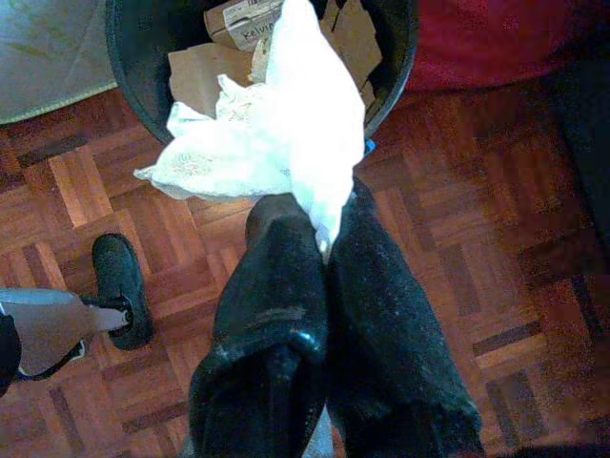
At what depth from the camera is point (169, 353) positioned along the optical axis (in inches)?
26.02

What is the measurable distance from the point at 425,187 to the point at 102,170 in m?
0.542

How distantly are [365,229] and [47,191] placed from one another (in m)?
0.732

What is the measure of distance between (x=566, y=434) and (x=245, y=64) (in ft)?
2.641

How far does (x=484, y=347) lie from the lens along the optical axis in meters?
0.663

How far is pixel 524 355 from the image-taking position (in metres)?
0.664

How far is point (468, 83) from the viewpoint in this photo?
57.3 cm

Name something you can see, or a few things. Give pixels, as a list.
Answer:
- crumpled white tissue (287, 125)

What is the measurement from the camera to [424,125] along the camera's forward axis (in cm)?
63.0

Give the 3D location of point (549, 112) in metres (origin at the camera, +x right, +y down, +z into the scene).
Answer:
(0.406, -0.188, 0.622)

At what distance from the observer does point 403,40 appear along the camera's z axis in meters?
0.358

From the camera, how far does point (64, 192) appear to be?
645mm

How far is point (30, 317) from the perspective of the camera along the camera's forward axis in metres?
0.344

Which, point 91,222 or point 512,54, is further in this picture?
point 91,222

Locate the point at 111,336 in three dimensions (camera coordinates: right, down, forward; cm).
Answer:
(-31.2, 17.8, 62.3)

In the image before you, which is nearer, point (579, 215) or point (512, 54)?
point (512, 54)

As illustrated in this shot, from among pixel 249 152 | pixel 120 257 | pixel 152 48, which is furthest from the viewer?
pixel 120 257

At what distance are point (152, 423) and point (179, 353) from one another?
0.134 meters
